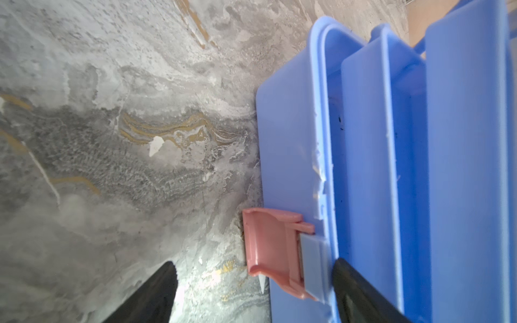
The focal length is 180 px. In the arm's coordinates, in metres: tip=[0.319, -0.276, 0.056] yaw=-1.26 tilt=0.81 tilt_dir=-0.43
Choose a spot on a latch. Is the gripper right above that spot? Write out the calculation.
Latch: pixel (266, 245)
Where the gripper would land: (213, 245)
Gap right in the image ≈ 0.031 m
Gap up in the image ≈ -0.001 m
Image right, in the arm's axes = (cos(yaw), sin(yaw)) = (cos(-1.26), sin(-1.26)) = (0.306, -0.952)
Image up, in the arm's axes = (-sin(yaw), cos(yaw)) = (0.952, 0.306)
Move = gap right × image right + gap up × image up = 0.031 × (0.306, -0.952) + (-0.001) × (0.952, 0.306) = (0.009, -0.030) m
Goal = tip + move = (0.319, -0.276) + (0.009, -0.030) = (0.328, -0.306) m
Distance to move = √(0.009² + (-0.030)²) = 0.031 m
Lined up (within 0.02 m)? 0.031 ≥ 0.02, so no
